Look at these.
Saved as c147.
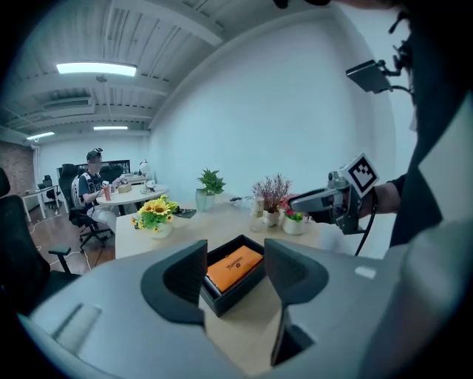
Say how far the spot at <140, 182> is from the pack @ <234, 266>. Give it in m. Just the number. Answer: 3.41
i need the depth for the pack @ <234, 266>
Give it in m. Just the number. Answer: 0.25
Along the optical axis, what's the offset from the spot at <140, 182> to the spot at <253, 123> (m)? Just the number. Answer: -1.54
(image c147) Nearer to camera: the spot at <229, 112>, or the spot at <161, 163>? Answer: spot at <229, 112>
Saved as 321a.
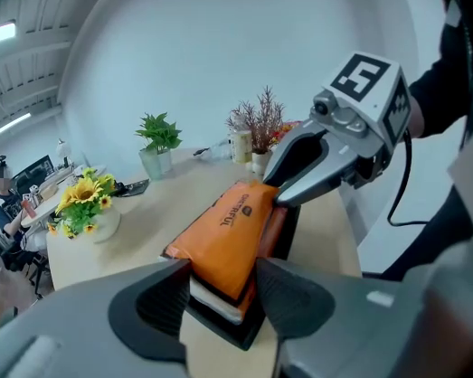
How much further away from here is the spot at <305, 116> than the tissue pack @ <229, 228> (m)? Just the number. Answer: 0.54
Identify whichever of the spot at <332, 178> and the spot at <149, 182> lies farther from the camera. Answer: spot at <149, 182>
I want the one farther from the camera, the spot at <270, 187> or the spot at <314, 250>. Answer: spot at <314, 250>
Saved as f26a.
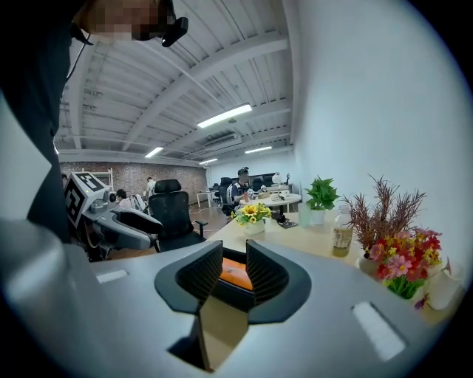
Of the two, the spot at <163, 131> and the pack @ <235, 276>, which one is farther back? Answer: spot at <163, 131>
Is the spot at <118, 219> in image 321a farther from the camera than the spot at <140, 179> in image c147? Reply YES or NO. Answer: NO
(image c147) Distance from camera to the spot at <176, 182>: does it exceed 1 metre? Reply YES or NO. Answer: YES
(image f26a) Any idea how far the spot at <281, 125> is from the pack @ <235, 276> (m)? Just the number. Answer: 4.55
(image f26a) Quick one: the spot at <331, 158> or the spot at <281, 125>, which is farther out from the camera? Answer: spot at <281, 125>
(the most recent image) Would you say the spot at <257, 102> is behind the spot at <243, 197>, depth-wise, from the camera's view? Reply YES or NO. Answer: YES
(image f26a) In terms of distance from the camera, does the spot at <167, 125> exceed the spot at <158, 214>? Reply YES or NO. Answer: YES
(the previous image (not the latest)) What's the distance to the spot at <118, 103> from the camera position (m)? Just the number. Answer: 1.01
